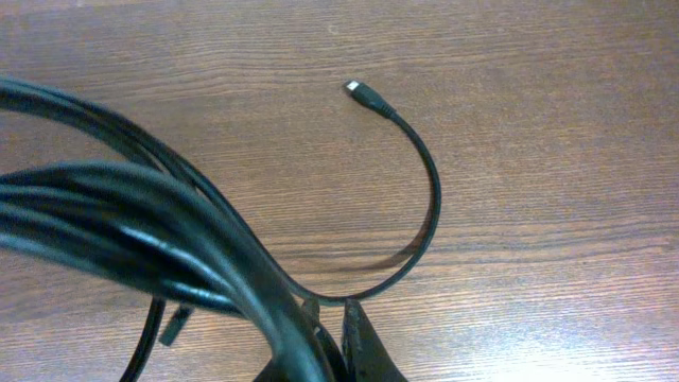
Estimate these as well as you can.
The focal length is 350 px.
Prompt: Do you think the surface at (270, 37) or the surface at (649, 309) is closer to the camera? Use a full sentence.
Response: Comparing how far the surface at (270, 37) and the surface at (649, 309) are from the camera, the nearer is the surface at (649, 309).

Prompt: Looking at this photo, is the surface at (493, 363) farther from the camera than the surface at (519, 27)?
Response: no

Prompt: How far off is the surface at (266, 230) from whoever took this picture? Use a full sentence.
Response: Measured from the camera, the surface at (266, 230) is 263 millimeters away.

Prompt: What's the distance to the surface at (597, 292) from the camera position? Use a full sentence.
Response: From where the picture was taken, the surface at (597, 292) is about 249 millimeters away.

